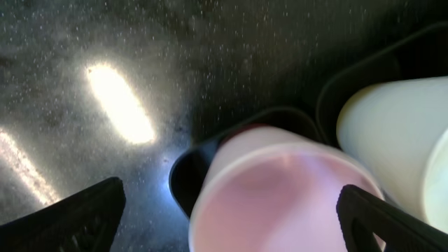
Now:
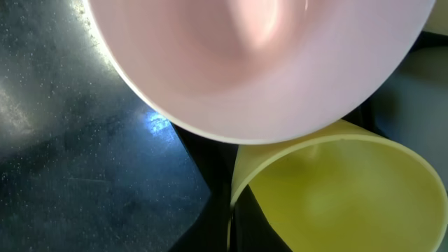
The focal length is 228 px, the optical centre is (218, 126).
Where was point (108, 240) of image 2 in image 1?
out of view
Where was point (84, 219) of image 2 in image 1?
out of view
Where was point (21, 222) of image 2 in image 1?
out of view
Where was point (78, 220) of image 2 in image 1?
out of view
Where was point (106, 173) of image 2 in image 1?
out of view
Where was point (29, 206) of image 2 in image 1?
out of view
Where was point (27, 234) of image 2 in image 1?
out of view
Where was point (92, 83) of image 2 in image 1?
[149, 225]
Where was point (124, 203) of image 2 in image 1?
out of view
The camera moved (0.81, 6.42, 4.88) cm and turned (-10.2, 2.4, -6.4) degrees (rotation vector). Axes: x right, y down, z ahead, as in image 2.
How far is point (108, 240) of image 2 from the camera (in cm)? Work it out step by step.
Same point in image 1: out of view, so can't triangulate
Depth by eye ≈ 18.6 cm
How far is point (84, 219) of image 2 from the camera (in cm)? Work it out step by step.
Same point in image 1: out of view, so can't triangulate
Depth by eye ≈ 17.6 cm
